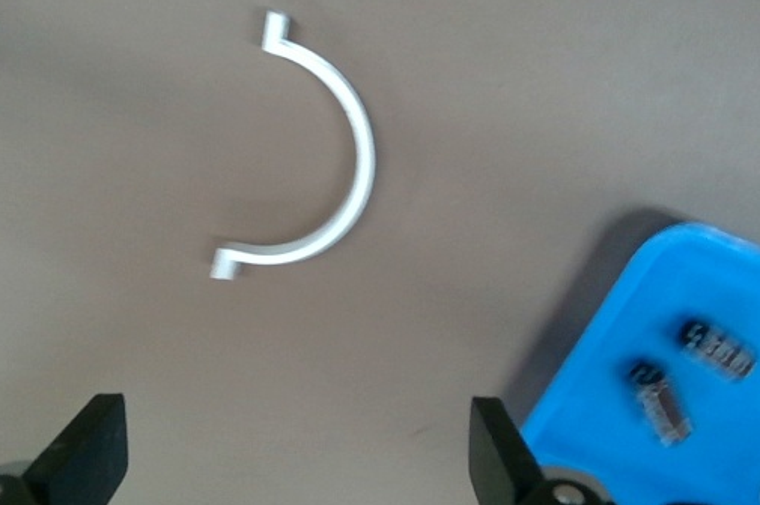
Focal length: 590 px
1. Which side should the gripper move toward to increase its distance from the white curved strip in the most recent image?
right
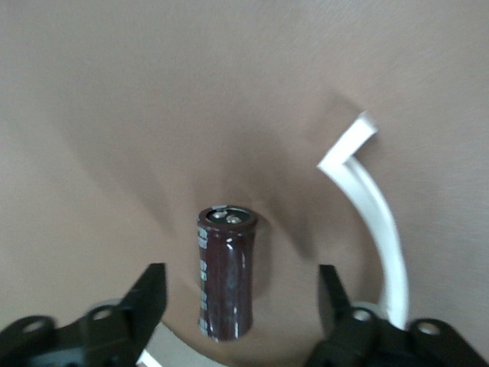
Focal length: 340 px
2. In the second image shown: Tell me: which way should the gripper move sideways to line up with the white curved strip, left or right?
right
